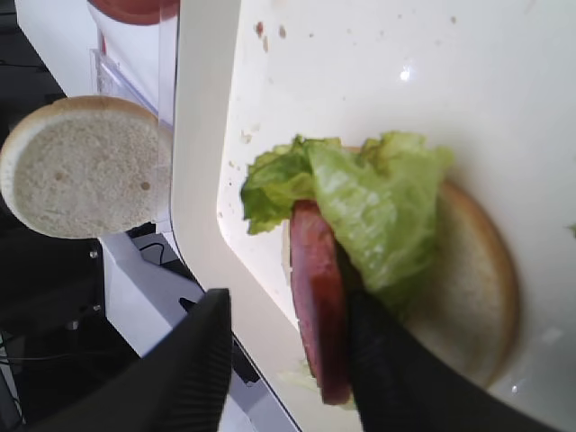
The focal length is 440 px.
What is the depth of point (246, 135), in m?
0.21
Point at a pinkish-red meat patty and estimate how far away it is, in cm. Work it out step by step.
Location: (317, 307)
Endpoints: (309, 201), (329, 404)
Size in the image = sqrt((329 - 309)**2 + (404 - 201)**2) = 204 px
Real size ~ 5.4 cm
Depth = focal length * real size / size in the image = 440 * 5.4 / 204 = 11.6 cm
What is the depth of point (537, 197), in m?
0.11
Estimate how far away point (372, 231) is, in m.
0.10
